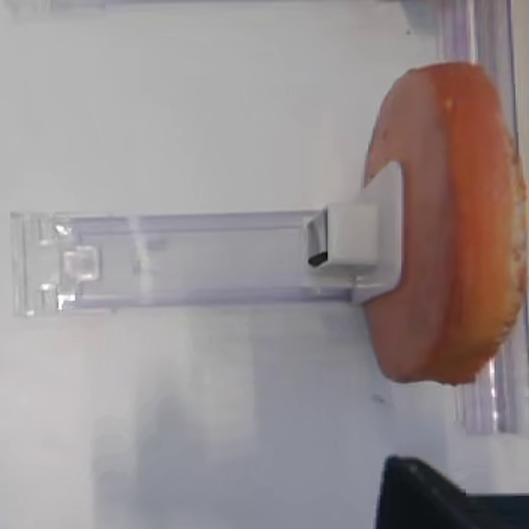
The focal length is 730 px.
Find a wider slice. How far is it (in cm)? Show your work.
Pixel: (450, 314)
Opposite edges: (445, 63), (445, 382)
Apparent size = 382 - 63 = 319 px
Actual size ~ 8.5 cm
Depth = focal length * actual size / apparent size = 730 * 8.5 / 319 = 19.5 cm
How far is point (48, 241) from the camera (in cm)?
27.6
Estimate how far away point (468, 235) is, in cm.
17.9
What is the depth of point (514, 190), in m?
0.179
